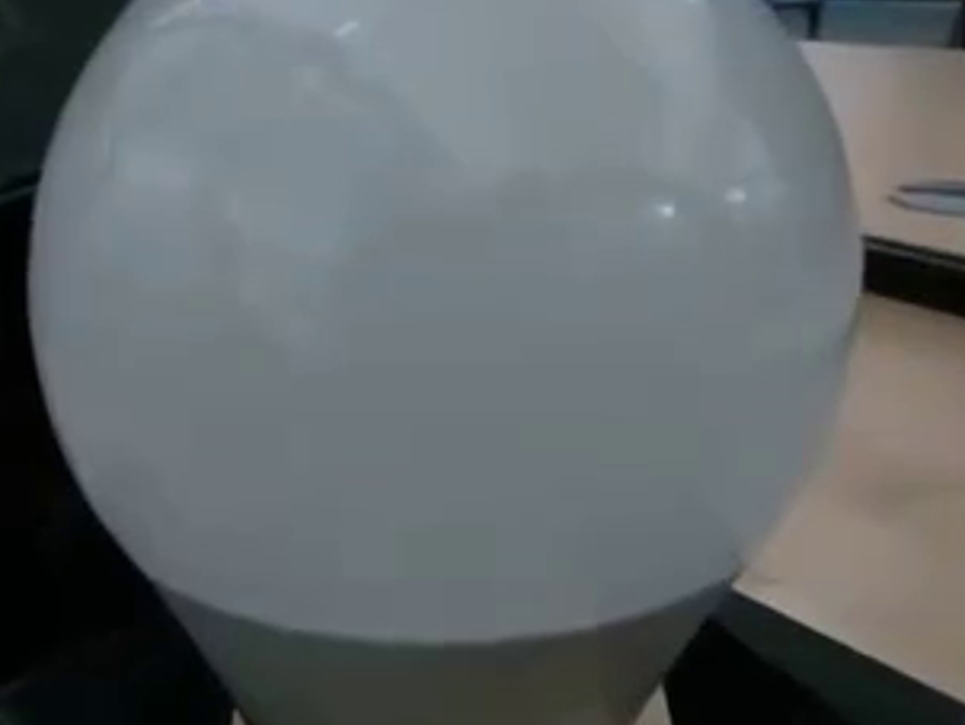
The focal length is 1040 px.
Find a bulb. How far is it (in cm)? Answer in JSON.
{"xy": [445, 250], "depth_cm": 5.8}
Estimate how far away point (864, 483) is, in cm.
30.4
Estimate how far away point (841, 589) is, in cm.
25.6
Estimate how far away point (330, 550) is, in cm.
6.2
